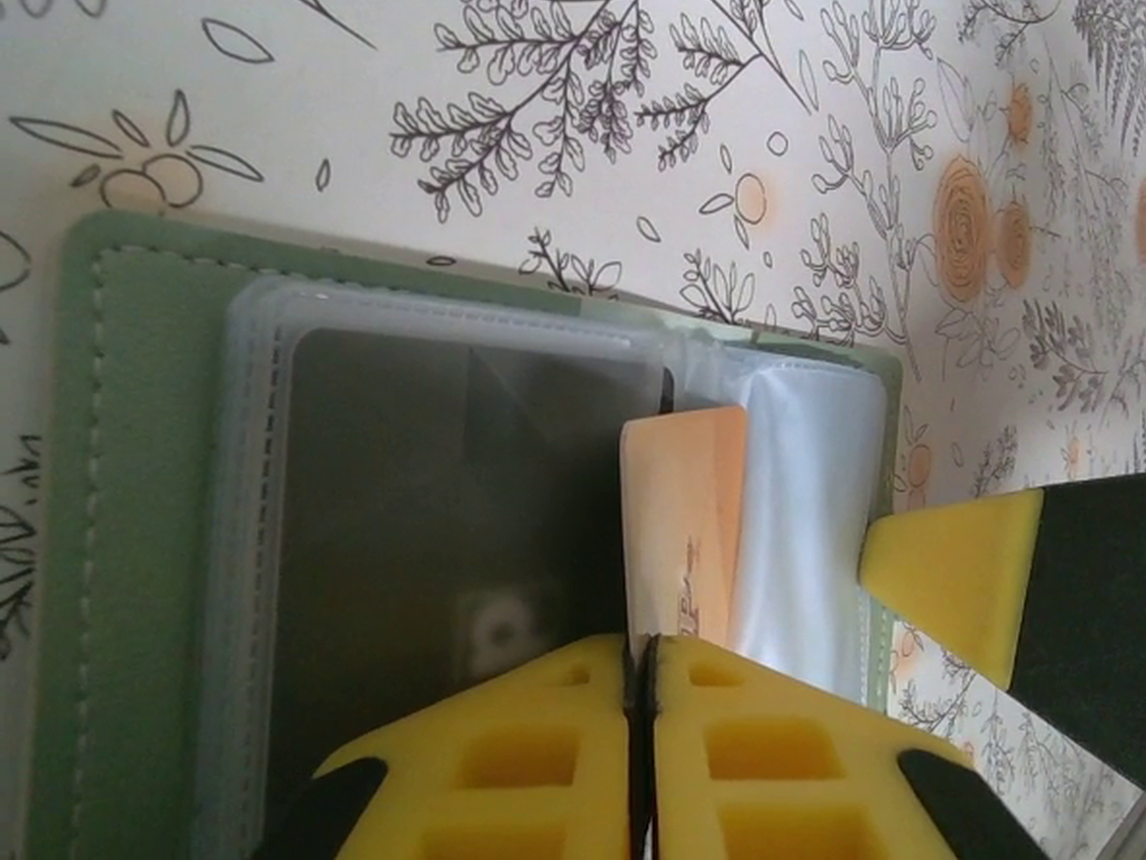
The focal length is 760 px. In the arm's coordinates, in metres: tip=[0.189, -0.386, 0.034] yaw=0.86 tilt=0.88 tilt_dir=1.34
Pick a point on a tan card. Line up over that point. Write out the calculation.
Tan card: pixel (682, 461)
Going straight down, the gripper lands at: (551, 636)
Offset right in the image: about 0.018 m
Offset up in the image: about 0.023 m
Image right, in the arm's axes = (cos(yaw), sin(yaw)) = (cos(0.86), sin(0.86)) = (0.652, 0.758)
Image up, in the arm's axes = (-sin(yaw), cos(yaw)) = (-0.758, 0.652)
Move = offset right * image right + offset up * image up = 0.018 * (0.652, 0.758) + 0.023 * (-0.758, 0.652) = (-0.006, 0.029) m
Target = tip + move = (0.189, -0.386) + (-0.006, 0.029) = (0.183, -0.357) m
Length of the move = sqrt((-0.006)^2 + 0.029^2) = 0.030 m
Lined up before the move (within 0.02 m)? 0.030 >= 0.02, so no
